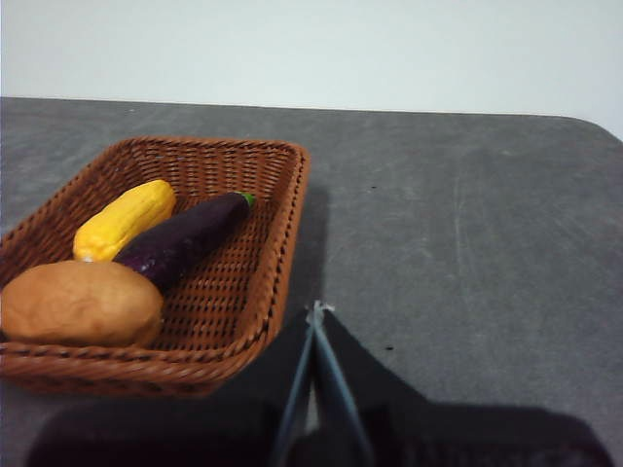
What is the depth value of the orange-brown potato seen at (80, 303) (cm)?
roughly 23.6 cm
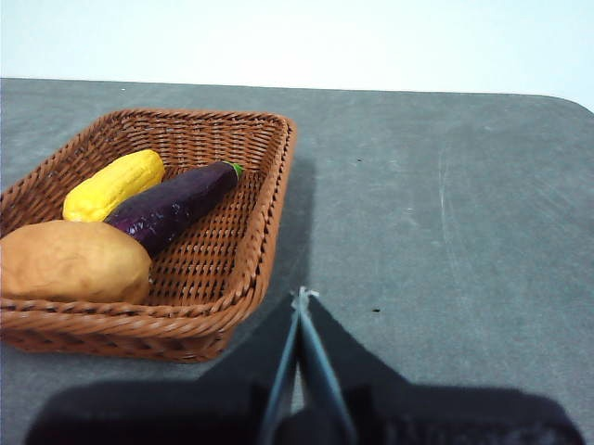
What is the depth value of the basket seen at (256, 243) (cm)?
roughly 24.7 cm
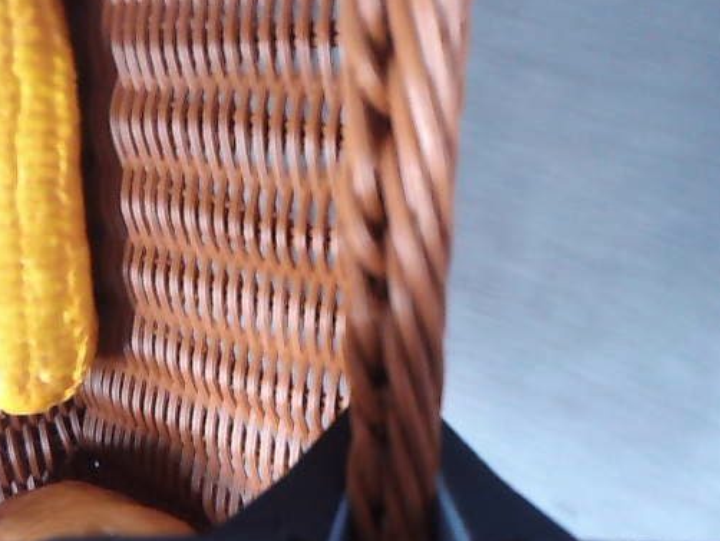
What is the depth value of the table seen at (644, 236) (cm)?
roughly 28.4 cm
